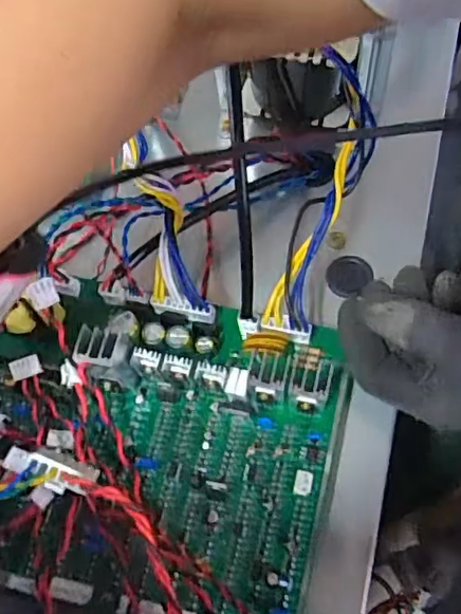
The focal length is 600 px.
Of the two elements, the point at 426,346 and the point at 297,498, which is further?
the point at 297,498

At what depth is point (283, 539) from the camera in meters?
0.302

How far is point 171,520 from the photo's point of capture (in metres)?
0.313

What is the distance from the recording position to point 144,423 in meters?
0.334

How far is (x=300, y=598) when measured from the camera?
0.956 ft

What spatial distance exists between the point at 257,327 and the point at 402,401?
3.49 inches

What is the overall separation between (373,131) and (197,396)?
0.171 m

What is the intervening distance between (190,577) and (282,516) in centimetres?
6.1

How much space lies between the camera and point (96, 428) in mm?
335

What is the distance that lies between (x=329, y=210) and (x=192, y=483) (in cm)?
16.6

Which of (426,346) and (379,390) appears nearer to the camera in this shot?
(426,346)

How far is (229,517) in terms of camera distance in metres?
0.309

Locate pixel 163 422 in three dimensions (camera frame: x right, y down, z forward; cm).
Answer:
(-3.7, 6.4, 33.3)

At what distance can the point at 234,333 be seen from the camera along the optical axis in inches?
13.98

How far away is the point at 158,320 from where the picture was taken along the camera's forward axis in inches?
14.02

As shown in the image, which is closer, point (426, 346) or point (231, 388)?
point (426, 346)

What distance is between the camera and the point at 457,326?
0.274 meters

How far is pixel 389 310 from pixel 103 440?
0.170m

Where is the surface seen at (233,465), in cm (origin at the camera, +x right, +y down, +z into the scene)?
(0.2, 8.5, 32.0)

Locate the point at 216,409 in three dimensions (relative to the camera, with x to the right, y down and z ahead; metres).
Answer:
(-0.007, 0.057, 0.331)
